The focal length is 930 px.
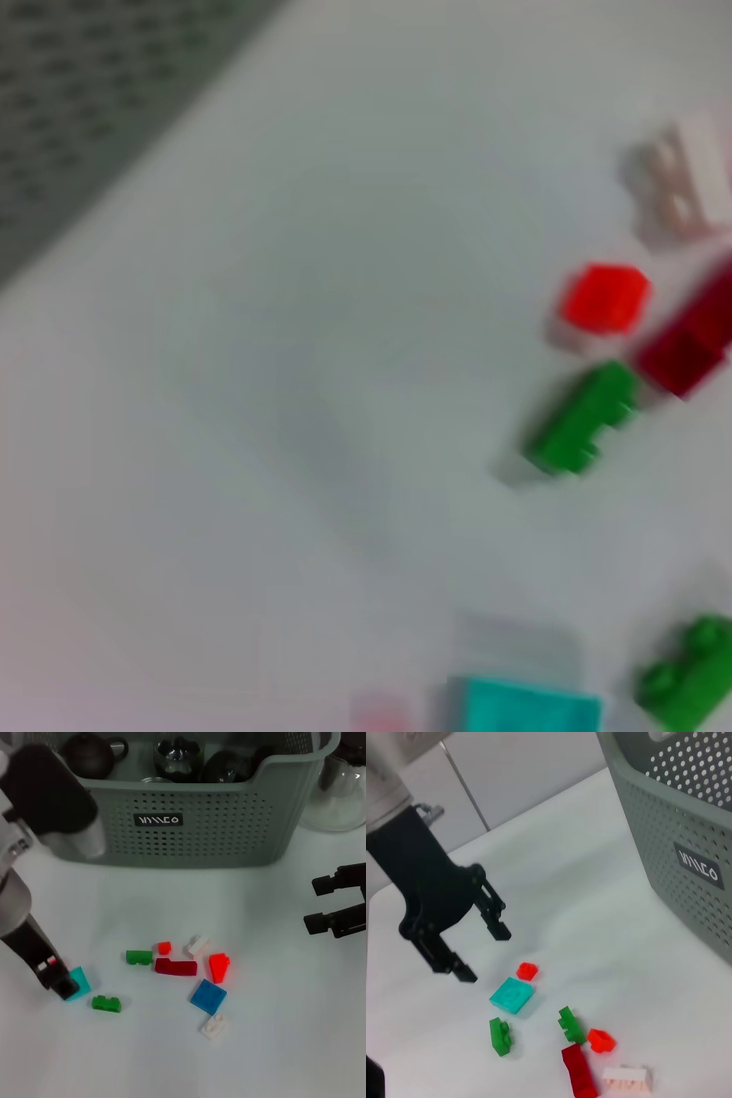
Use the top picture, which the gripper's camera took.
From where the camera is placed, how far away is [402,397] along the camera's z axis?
0.247m

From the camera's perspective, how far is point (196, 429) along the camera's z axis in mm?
243

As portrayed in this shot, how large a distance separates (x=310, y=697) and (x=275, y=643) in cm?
1.6

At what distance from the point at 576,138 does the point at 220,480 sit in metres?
0.135

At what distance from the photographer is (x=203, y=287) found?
9.81 inches

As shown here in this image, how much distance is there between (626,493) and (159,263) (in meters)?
0.138

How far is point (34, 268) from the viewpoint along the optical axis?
247 millimetres

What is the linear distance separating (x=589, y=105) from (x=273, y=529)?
145 millimetres

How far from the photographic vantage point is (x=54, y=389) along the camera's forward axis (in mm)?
243

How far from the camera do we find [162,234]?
251 millimetres

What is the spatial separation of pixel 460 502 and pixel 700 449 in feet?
0.214

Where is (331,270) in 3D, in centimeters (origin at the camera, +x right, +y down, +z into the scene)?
(-0.9, -2.6, 25.2)

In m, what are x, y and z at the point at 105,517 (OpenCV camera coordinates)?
(-0.067, 0.039, 0.238)

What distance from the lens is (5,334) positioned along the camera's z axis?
0.244 m

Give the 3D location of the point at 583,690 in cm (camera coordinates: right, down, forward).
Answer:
(5.5, 8.2, 23.7)

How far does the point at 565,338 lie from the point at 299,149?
0.089 meters

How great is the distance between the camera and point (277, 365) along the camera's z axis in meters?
0.247

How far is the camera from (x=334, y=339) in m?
0.249
